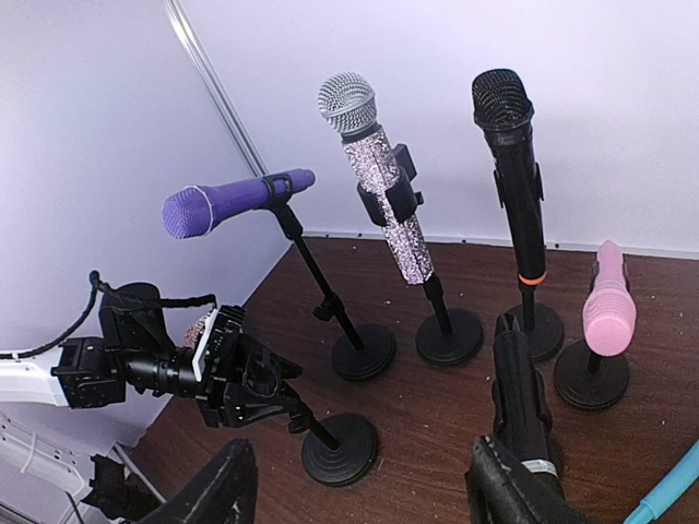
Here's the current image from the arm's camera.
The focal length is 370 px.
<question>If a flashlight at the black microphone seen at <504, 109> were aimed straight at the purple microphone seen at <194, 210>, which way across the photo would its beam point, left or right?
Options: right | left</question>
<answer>left</answer>
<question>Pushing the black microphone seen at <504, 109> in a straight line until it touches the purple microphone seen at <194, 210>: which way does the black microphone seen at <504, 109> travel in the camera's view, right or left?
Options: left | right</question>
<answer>left</answer>
